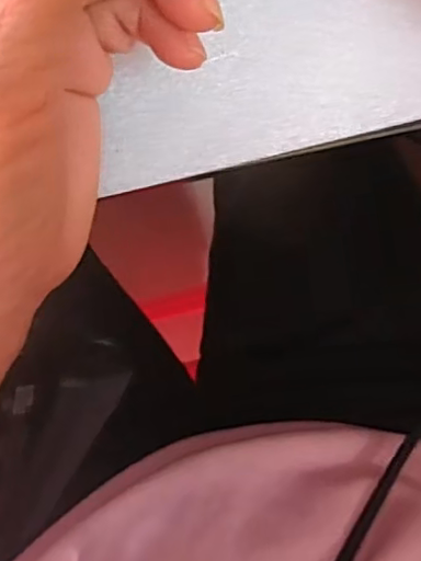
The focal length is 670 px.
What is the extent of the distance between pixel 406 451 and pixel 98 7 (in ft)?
0.76

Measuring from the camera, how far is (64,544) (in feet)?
0.97

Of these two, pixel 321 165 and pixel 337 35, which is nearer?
pixel 337 35

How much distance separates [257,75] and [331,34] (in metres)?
0.03

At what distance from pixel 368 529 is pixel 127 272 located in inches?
13.77

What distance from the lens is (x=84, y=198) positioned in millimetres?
183

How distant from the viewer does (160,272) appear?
0.60 meters

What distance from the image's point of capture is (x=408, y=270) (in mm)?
456

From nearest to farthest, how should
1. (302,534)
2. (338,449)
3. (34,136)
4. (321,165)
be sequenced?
(34,136) < (302,534) < (338,449) < (321,165)

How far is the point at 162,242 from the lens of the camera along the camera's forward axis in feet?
1.97

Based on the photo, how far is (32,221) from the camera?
0.484 feet

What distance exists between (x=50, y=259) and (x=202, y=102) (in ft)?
0.23

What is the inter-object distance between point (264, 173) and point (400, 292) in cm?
11.8

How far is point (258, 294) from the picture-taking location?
1.542ft

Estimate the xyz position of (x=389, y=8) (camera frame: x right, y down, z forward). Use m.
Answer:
(0.056, -0.085, 0.203)

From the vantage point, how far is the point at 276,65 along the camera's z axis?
0.667 feet

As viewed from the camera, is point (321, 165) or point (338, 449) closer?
point (338, 449)

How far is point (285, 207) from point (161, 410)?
158 millimetres

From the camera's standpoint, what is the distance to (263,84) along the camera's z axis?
0.665 ft

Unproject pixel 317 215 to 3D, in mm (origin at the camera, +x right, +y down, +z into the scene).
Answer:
(72, -46, 460)

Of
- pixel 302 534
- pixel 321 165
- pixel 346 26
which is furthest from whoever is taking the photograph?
pixel 321 165

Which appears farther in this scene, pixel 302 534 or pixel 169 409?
pixel 169 409

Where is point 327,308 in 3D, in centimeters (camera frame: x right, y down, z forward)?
(7.7, 1.6, 46.4)
